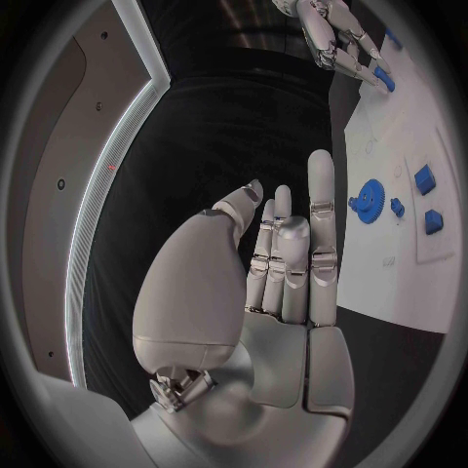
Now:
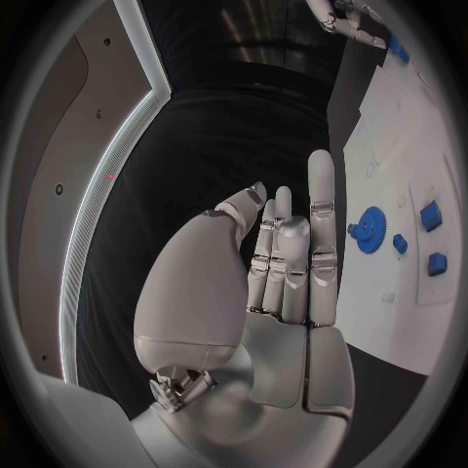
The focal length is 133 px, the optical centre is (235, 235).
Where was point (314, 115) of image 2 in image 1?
[315, 101]
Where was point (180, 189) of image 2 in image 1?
[183, 175]
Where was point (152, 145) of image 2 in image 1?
[153, 135]
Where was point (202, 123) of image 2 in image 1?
[203, 110]
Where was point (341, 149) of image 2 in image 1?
[342, 130]
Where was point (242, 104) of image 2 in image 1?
[243, 91]
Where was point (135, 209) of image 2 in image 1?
[137, 197]
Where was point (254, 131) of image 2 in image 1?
[256, 116]
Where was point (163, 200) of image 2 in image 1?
[166, 187]
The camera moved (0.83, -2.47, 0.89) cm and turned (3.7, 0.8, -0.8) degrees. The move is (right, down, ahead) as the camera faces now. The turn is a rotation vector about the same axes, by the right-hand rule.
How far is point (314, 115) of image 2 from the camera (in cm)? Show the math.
Same point in image 1: (315, 101)
Lens distortion: too large to triangulate
Depth ≈ 72.5 cm
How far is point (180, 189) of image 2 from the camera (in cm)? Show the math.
Same point in image 1: (183, 175)
Lens distortion: too large to triangulate
Depth ≈ 72.5 cm
